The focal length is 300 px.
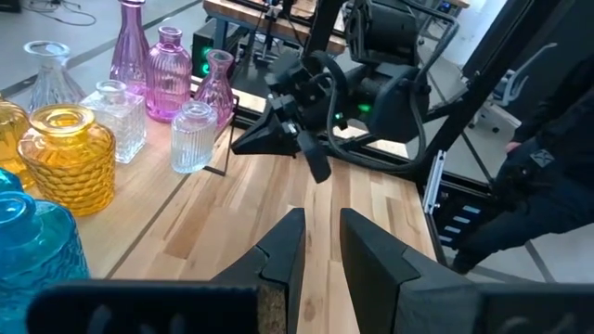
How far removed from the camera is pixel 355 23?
1.146 feet

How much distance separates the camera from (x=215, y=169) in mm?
619

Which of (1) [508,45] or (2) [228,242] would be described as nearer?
(2) [228,242]

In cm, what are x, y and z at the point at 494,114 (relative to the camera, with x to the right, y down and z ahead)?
(260.4, -73.3, 397.4)

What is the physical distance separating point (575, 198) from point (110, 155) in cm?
91.3

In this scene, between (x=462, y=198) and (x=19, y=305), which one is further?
(x=462, y=198)

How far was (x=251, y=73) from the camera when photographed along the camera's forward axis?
2.670 meters

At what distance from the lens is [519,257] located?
2103 millimetres

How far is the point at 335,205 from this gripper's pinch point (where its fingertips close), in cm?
53.4

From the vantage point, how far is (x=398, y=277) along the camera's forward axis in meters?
0.061

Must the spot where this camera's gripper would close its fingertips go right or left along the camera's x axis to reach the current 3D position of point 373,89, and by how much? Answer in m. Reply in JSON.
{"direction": "right", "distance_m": 0.068}

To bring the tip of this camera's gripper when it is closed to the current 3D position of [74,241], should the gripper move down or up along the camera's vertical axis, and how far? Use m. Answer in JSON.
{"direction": "down", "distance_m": 0.032}

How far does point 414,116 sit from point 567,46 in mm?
4096

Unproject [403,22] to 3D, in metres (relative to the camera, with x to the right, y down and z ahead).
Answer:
(0.118, -0.166, 0.337)

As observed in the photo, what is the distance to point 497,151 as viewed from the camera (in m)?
3.198

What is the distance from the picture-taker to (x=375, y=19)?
0.328 m

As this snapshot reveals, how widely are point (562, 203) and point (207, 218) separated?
2.628 feet

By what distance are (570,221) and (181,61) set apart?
897mm

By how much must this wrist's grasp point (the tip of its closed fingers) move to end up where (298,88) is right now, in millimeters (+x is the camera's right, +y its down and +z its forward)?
(-11, -108, 221)

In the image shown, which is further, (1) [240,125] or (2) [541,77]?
(2) [541,77]

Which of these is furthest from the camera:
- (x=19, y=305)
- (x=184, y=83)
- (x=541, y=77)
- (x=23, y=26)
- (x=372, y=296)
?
(x=541, y=77)

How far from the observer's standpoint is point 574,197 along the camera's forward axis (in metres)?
0.685

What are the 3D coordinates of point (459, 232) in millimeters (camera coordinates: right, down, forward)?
(458, 179, 851)

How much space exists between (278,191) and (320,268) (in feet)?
0.601

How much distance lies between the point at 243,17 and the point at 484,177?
2.446 meters

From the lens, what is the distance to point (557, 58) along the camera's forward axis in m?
3.198

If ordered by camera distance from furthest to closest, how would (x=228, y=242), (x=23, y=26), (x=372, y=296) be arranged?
(x=23, y=26)
(x=228, y=242)
(x=372, y=296)
